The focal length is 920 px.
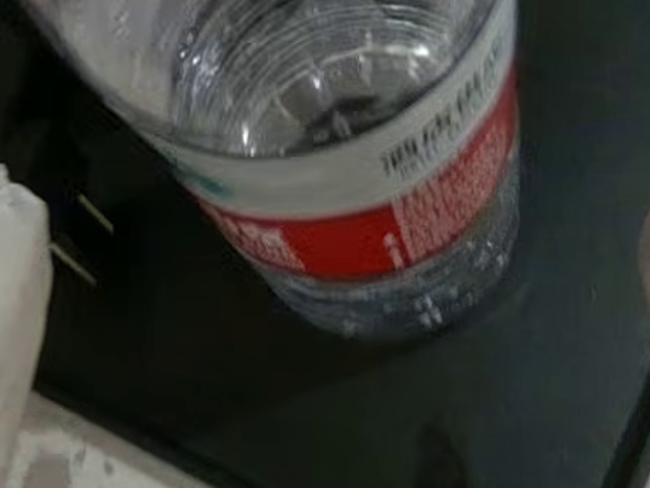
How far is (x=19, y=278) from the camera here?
0.098 m

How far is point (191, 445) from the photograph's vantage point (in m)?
0.230

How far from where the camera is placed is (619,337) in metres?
0.217

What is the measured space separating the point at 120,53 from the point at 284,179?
0.100 ft

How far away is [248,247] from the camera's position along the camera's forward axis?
165 millimetres

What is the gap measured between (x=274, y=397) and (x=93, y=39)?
142 mm

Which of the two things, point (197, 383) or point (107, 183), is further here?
point (107, 183)

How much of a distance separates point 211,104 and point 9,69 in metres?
0.187

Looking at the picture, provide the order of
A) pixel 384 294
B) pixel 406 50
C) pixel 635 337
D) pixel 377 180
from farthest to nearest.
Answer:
pixel 635 337
pixel 384 294
pixel 377 180
pixel 406 50

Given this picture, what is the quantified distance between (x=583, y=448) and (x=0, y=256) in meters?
0.153

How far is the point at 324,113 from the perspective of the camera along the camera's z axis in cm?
11.6

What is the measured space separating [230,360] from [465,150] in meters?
0.116

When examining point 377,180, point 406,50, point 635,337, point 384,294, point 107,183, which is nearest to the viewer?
point 406,50

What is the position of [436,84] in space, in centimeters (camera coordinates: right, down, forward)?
(1.4, -2.0, 11.6)

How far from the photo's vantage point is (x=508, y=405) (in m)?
0.218

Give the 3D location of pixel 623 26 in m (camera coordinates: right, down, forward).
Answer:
(0.075, -0.055, 0.240)

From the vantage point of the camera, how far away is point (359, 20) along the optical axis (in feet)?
0.350

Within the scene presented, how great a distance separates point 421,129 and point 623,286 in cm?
11.4

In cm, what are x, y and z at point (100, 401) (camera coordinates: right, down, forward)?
(-5.9, 4.2, 23.9)

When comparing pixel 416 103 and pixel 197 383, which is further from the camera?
pixel 197 383

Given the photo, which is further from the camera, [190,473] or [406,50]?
[190,473]

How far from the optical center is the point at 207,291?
24.3cm

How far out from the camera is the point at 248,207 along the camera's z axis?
139mm
